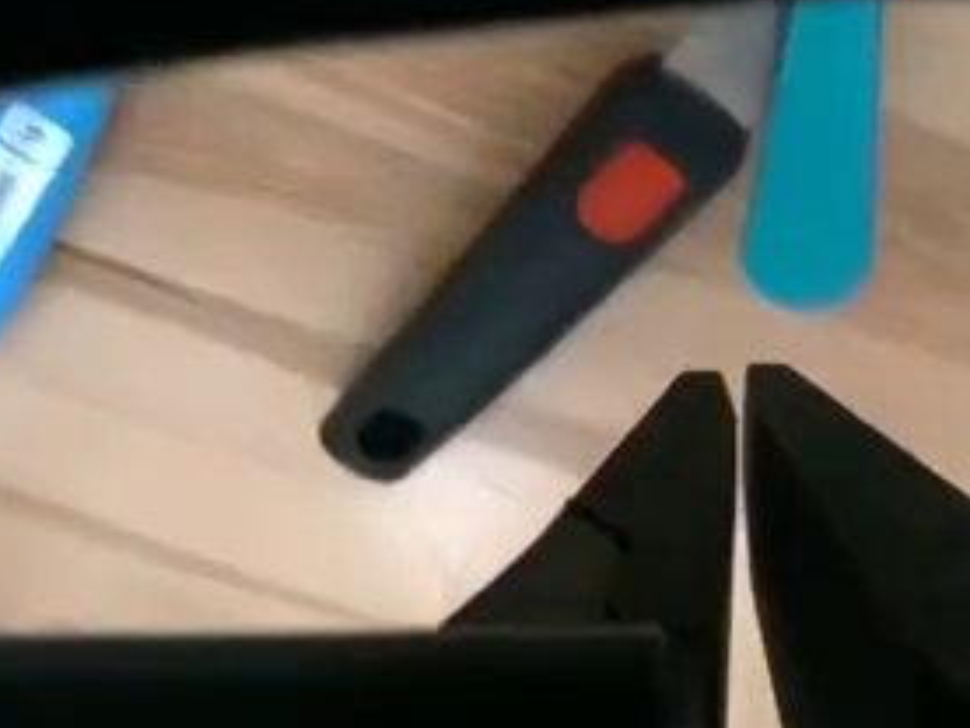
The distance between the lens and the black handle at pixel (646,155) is 0.19 m.
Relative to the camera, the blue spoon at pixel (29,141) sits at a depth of 0.21 m.
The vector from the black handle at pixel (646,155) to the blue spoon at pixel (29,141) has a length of 0.12 m.
